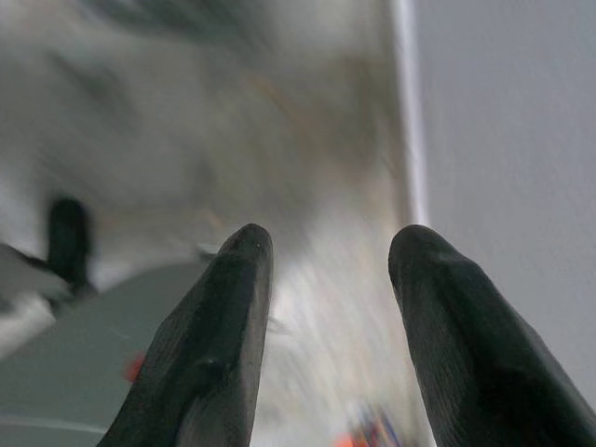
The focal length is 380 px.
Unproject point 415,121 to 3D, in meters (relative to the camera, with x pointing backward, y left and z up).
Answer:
(-0.547, -0.173, 0.138)

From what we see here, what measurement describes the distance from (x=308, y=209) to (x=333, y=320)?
0.631 ft

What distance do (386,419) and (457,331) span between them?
2.245 ft

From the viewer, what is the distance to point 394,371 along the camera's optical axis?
64.8cm

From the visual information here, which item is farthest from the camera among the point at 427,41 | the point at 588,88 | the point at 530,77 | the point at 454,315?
the point at 427,41

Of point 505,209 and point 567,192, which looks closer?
point 567,192

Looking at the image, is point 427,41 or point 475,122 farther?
point 427,41

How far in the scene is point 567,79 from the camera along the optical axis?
27.7cm

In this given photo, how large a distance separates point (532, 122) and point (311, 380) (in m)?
0.514

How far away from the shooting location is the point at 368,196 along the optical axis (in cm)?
62.2

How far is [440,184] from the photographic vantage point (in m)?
0.505

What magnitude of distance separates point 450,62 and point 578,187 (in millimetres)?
231

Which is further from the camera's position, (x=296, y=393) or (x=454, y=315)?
(x=296, y=393)

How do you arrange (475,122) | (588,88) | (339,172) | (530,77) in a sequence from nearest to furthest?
(588,88) < (530,77) < (475,122) < (339,172)

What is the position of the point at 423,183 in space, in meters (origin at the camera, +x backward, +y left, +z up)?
(-0.551, -0.185, 0.048)

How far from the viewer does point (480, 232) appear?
415 millimetres

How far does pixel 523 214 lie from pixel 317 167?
1.093ft

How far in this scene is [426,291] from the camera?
0.243 feet

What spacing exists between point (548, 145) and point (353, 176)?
0.334m

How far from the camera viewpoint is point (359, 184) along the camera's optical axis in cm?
62.0

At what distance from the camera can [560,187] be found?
0.970ft

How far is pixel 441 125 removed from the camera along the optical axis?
484 mm

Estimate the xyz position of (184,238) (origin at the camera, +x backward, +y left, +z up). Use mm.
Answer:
(-613, 180, -36)
